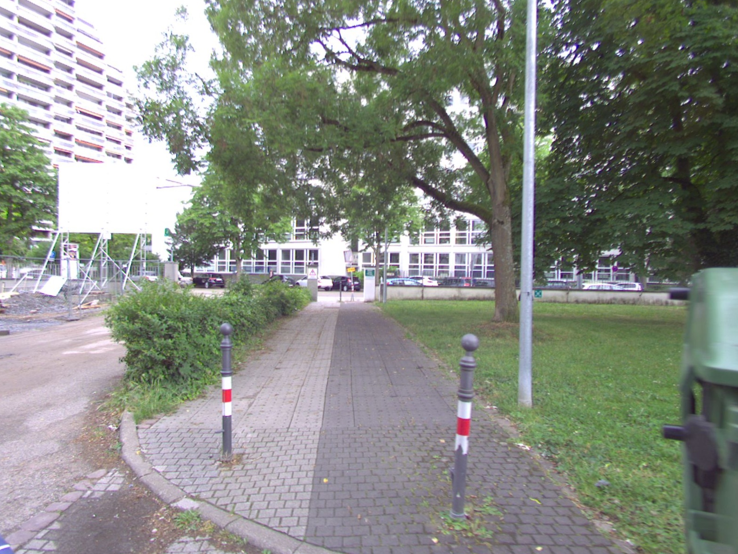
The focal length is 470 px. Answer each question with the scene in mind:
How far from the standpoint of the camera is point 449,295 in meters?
24.9

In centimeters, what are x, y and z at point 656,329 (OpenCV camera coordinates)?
(653, 116, 1122)

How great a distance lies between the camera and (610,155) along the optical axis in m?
14.9

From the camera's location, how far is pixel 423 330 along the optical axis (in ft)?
32.9

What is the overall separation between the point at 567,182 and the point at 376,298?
1192cm

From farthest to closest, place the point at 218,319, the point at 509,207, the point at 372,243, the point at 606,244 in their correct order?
the point at 372,243
the point at 606,244
the point at 509,207
the point at 218,319

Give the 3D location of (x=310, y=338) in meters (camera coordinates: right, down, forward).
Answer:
(-1.12, 1.13, 8.80)

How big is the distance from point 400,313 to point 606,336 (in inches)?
240

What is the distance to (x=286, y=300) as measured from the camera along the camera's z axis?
14.4m

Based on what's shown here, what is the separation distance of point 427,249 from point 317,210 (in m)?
39.9

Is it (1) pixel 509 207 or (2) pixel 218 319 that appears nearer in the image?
(2) pixel 218 319

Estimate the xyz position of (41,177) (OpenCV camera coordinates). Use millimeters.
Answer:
(-19625, -5810, 26532)

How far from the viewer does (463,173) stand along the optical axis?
41.7 feet

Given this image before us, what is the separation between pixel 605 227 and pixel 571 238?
4.57 feet

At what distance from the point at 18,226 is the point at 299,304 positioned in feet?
68.6

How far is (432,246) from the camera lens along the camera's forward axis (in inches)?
2191

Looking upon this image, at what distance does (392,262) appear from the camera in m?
55.9

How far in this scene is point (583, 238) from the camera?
15.2 metres

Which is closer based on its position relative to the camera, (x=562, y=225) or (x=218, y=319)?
(x=218, y=319)

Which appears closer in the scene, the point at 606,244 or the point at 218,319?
the point at 218,319

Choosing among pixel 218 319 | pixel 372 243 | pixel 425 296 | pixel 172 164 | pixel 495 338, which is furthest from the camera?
pixel 372 243

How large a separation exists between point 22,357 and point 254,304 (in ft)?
13.3

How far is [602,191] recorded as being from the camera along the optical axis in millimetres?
14783
